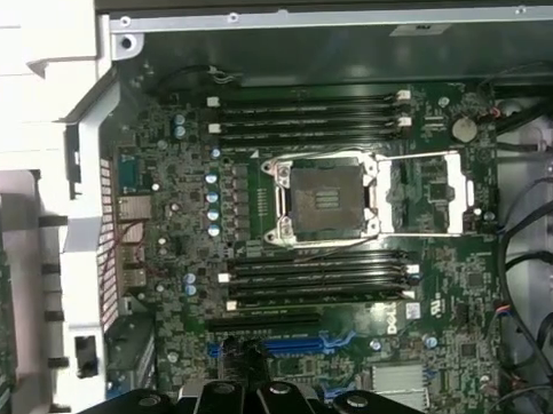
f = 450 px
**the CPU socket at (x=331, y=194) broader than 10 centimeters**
no

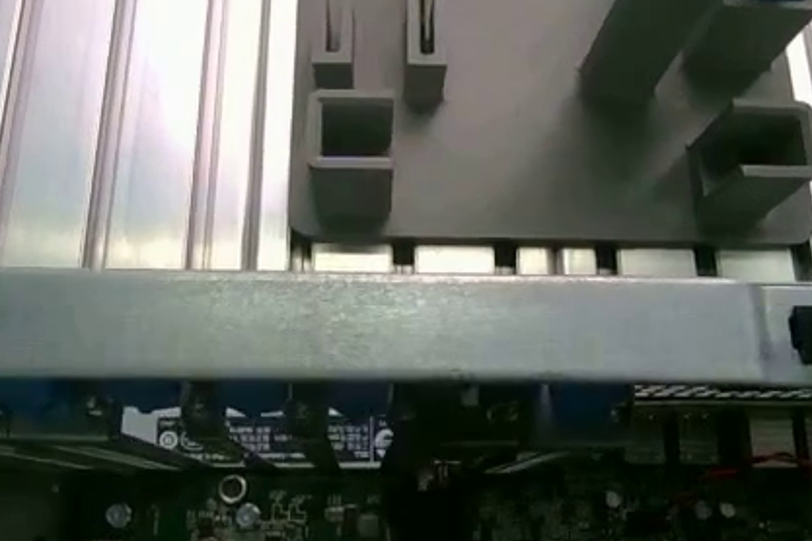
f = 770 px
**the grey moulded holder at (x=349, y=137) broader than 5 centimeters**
no

